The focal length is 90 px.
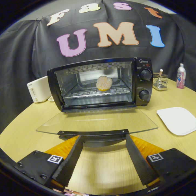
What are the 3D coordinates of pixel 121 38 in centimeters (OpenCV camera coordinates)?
(18.1, -57.8, 56.7)

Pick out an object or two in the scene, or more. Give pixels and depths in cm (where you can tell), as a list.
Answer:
- square black-and-white marker tag [55,159]: 5.9 cm
- flat black block [36,164]

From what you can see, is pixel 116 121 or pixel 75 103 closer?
pixel 116 121

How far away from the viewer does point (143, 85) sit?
25.8 cm

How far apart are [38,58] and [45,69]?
0.199m

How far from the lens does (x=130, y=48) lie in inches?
23.95

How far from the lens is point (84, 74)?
48.0 cm

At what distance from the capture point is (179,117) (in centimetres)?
20.1

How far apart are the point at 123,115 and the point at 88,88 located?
0.251m

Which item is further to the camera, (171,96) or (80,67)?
(171,96)

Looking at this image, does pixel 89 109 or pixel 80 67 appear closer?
pixel 80 67

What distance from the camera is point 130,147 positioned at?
0.334ft

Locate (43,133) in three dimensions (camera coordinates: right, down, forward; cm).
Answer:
(-19.1, 13.4, 24.2)

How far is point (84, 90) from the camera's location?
0.439 metres

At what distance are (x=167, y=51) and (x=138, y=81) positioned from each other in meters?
0.747

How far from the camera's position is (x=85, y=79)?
49.5cm

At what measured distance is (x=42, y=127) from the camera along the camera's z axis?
270 mm

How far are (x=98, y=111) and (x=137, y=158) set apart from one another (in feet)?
0.856
